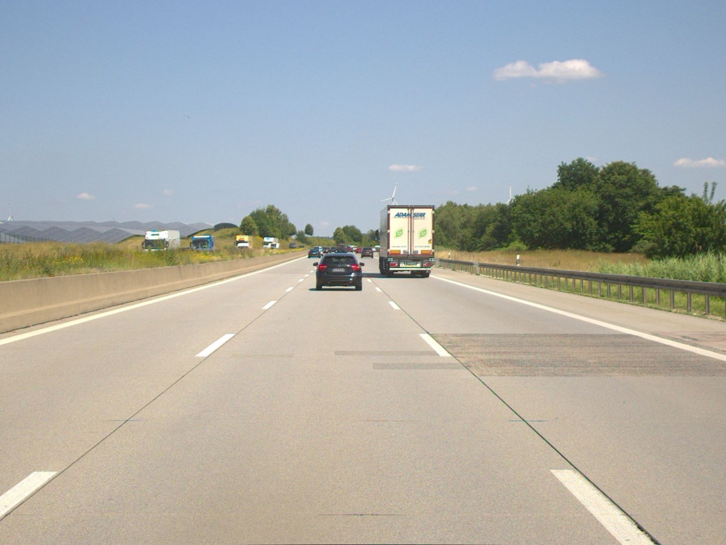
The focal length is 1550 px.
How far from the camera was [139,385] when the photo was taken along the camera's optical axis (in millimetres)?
17189

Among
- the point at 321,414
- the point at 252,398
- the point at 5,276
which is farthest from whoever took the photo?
the point at 5,276

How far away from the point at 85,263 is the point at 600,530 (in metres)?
32.2

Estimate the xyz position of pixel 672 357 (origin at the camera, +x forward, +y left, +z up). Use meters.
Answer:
(22.64, -4.50, -1.23)

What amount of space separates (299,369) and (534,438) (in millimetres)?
7481

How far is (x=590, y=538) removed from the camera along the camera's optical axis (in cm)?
827

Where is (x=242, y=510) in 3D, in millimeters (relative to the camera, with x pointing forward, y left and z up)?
(9063, 701, -1377)

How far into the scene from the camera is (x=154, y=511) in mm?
9050

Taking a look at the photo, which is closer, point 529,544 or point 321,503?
point 529,544

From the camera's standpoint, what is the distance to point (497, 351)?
2360cm

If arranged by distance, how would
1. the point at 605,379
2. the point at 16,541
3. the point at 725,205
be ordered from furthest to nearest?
the point at 725,205 > the point at 605,379 > the point at 16,541

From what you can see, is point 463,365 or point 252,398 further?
point 463,365

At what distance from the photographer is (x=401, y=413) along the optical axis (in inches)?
572

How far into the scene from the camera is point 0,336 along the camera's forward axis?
26.3 meters

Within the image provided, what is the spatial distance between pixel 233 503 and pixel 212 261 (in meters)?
60.7

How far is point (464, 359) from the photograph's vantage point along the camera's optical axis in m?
21.8

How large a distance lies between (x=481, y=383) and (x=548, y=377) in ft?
3.71

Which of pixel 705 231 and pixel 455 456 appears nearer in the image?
pixel 455 456

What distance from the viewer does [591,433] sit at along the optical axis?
13.1 meters

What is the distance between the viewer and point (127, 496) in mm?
9699

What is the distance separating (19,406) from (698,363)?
10.1 meters

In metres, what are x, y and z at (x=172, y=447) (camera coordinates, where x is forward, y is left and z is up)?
(11.96, 1.47, -1.34)

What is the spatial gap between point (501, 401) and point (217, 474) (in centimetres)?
571
